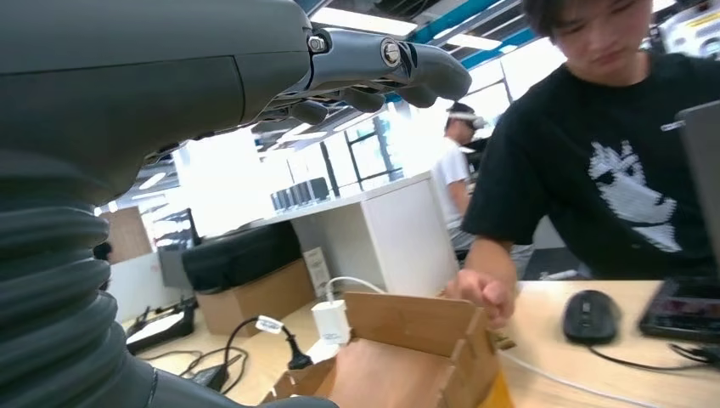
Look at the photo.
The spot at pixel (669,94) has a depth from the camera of 21.9 inches.
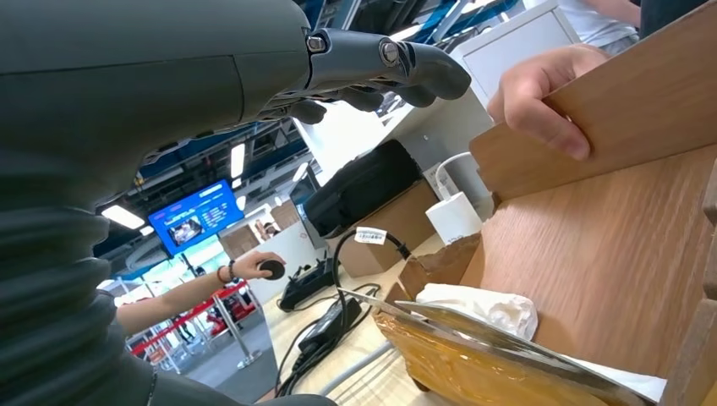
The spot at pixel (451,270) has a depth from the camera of 12.0 inches.
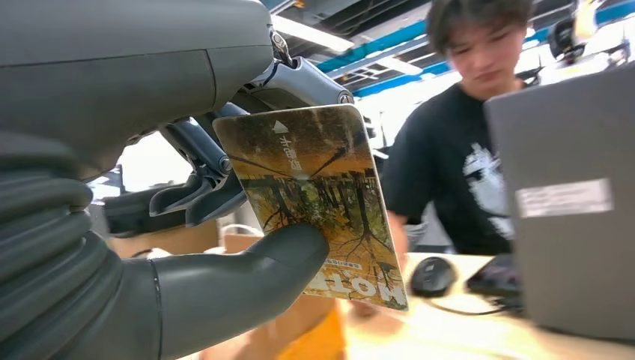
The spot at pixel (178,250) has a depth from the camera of 35.6 inches.
